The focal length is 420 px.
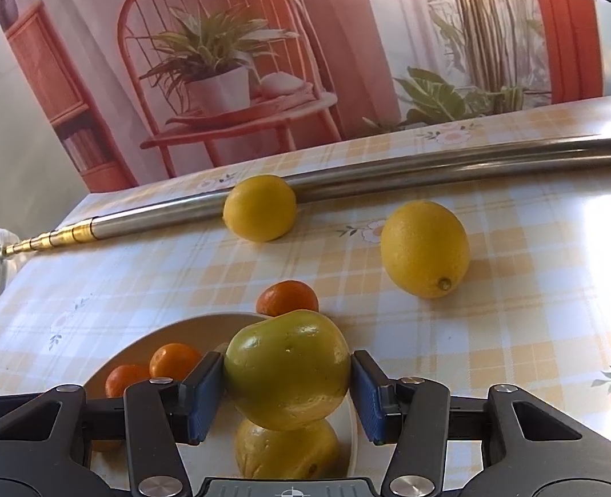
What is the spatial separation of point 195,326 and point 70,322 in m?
0.19

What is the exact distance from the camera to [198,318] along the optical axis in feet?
0.90

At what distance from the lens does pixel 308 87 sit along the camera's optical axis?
2.499 ft

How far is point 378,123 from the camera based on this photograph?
0.78m

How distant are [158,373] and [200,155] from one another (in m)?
0.76

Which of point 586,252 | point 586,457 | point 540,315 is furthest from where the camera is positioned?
point 586,252

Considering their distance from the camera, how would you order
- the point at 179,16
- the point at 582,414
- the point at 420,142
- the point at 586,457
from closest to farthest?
the point at 586,457, the point at 582,414, the point at 420,142, the point at 179,16

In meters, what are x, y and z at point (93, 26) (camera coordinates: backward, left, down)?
(-0.746, 0.446, -0.481)

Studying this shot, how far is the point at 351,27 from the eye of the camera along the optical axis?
2.184ft

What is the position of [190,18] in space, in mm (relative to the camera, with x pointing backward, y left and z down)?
(-707, 212, -437)

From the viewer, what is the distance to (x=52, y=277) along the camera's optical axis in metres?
0.47

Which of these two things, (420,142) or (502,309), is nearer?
(502,309)

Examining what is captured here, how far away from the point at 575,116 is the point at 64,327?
0.58 metres

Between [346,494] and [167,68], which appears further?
[167,68]

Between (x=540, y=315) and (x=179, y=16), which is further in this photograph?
(x=179, y=16)

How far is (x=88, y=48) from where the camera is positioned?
2.575 ft

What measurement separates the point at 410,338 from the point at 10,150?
1.38 meters

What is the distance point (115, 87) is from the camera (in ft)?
2.77

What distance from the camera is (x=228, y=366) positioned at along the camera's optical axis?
0.406 feet

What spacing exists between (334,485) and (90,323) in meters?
0.37

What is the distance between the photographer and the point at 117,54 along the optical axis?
0.79m

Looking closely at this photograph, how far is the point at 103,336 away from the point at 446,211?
0.29 m

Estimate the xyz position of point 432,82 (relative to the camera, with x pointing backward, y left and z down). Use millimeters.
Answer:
(-688, -224, -290)
